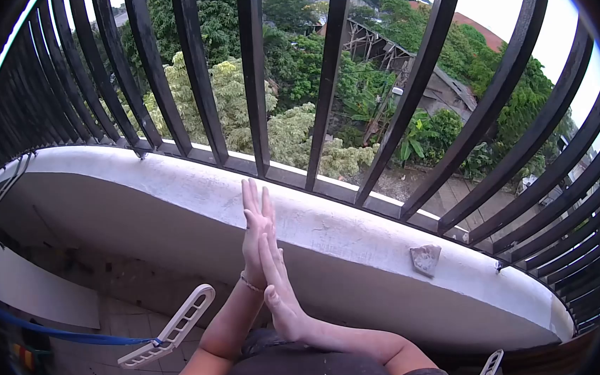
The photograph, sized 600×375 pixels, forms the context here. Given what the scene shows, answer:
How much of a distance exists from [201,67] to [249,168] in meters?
0.261

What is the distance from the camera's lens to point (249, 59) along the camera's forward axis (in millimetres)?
257

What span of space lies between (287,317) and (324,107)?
11.48 inches

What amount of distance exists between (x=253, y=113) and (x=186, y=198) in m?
0.325

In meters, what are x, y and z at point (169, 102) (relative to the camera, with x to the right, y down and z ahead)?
(-0.280, -0.186, 0.381)

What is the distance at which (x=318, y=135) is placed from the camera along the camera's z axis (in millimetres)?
337

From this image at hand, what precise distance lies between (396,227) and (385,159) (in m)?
0.272

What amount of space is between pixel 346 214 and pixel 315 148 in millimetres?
234

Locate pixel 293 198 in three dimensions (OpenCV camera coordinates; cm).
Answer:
(-1.5, 2.7, 55.0)

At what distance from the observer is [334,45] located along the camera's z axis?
0.687ft

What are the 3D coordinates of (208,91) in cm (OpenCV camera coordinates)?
(-16.7, -17.6, 34.6)

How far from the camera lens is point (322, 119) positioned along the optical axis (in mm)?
310

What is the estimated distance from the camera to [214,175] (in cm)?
57.3

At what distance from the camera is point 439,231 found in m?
0.435

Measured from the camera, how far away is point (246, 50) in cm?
24.5

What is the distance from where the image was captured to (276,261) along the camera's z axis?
300mm

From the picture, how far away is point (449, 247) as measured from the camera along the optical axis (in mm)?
494
